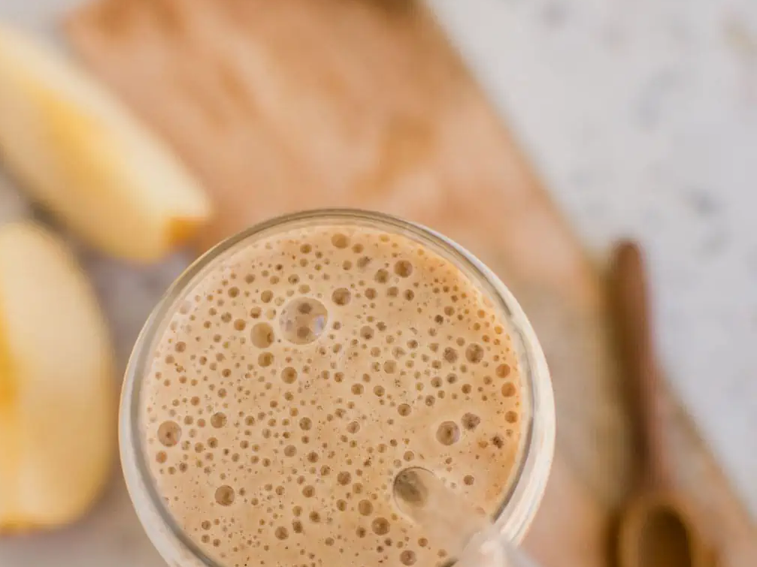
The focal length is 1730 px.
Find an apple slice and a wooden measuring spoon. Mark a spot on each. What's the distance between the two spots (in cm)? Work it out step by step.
Apple slice: at (18, 384), depth ~ 39.2 cm
Wooden measuring spoon: at (652, 502), depth ~ 40.1 cm
Gap across the image ~ 14.8 cm
Depth gap = 40.1 - 39.2 = 0.9 cm
Total distance = sqrt(gap across the image**2 + depth gap**2) = sqrt(14.8**2 + 0.9**2) = 14.8 cm
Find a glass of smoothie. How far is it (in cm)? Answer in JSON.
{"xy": [333, 423], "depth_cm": 34.5}
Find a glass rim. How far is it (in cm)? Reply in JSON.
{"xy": [176, 295], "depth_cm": 35.1}
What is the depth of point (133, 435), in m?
0.34
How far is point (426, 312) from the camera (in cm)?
34.9
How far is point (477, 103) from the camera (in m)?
0.42
